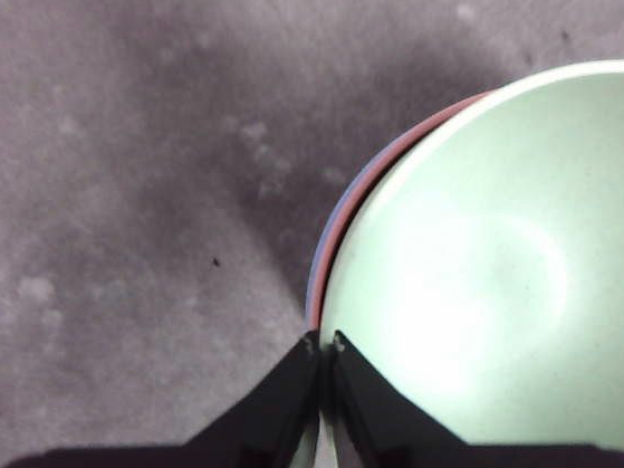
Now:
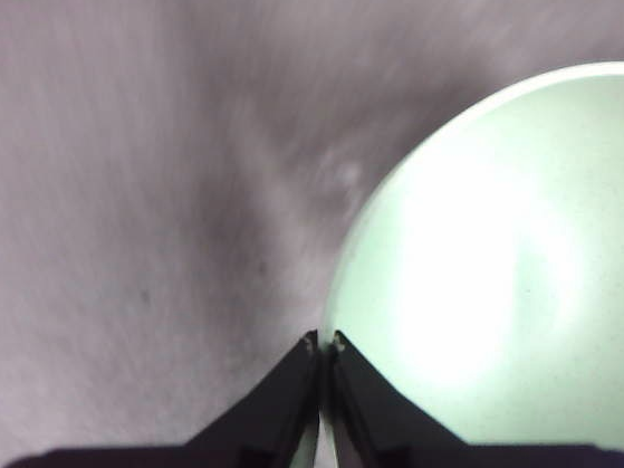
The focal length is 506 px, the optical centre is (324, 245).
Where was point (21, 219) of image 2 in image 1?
out of view
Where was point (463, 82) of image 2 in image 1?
[171, 121]
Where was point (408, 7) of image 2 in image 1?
[74, 37]
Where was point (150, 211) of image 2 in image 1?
out of view
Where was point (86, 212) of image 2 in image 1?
out of view
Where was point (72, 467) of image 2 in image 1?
on the gripper
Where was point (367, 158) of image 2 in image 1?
[60, 259]
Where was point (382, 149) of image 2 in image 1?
[78, 241]
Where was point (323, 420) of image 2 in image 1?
on the gripper
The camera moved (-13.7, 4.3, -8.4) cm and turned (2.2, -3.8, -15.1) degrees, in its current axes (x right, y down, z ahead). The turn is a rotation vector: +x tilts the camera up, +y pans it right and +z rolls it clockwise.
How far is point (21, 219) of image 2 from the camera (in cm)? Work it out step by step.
Same point in image 1: out of view, so can't triangulate
Depth by eye ≈ 32.2 cm
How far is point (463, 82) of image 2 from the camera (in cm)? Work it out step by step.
Same point in image 1: (171, 121)
Lens distortion: small
With the camera's turn undone = (171, 121) rotated by (-2.2, 3.8, 15.1) degrees = (242, 113)
Parallax in x = 242 - 463 = -221 px
Pixels from centre = 242 - 324 = -82 px
Depth = (focal length * move right - pixels from centre * move ahead) / parallax = (506 * (-13.7) - (-82) * (-8.4)) / (-221) = (-6932.2 - 688.8) / (-221) = -7621 / (-221) = 34.5 cm
